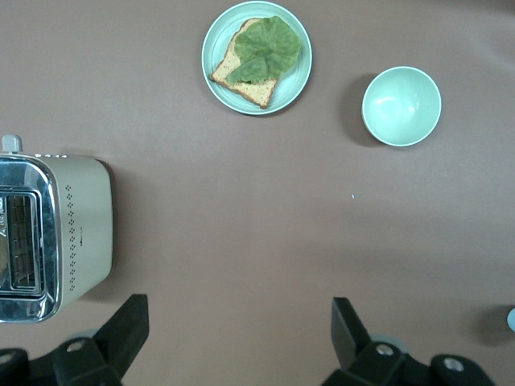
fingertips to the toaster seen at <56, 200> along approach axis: 291 millimeters
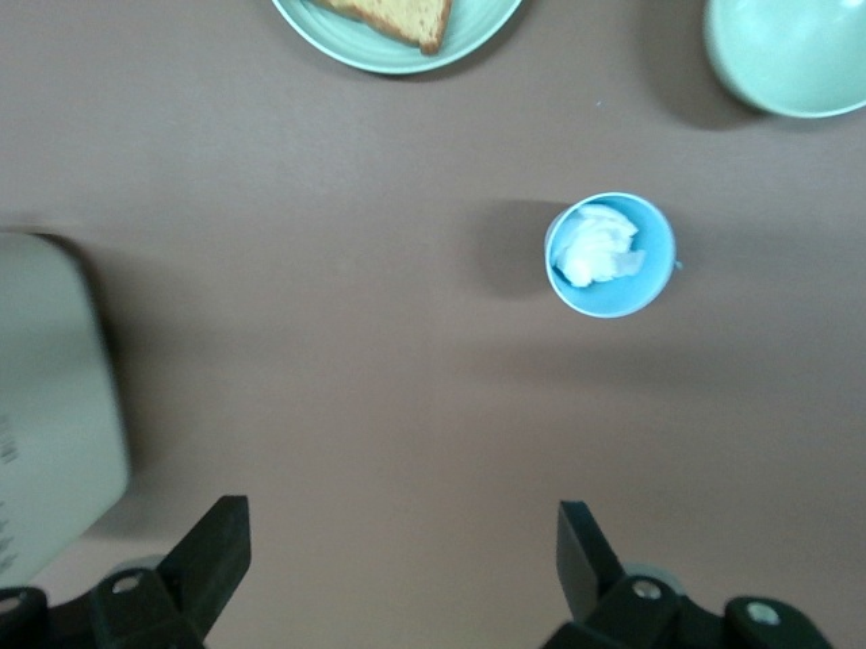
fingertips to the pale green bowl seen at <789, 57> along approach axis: 206 millimeters
